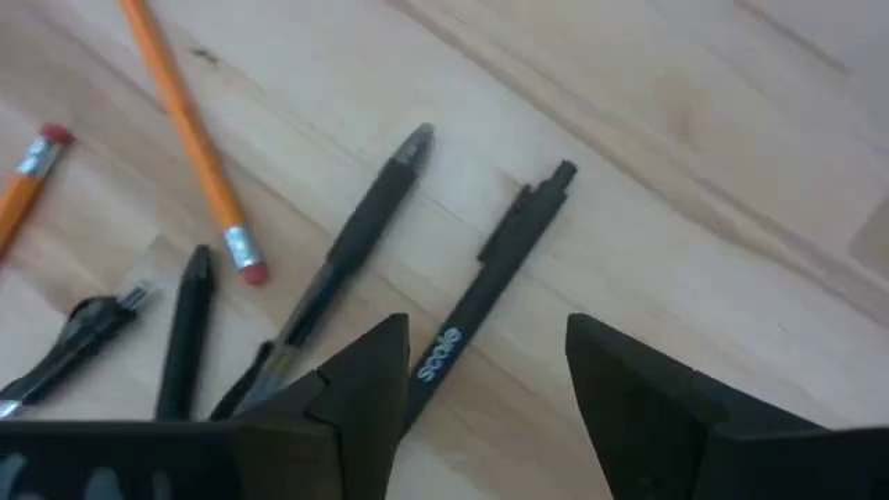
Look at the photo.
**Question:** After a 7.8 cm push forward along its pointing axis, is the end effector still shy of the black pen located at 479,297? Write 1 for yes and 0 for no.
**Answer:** 0

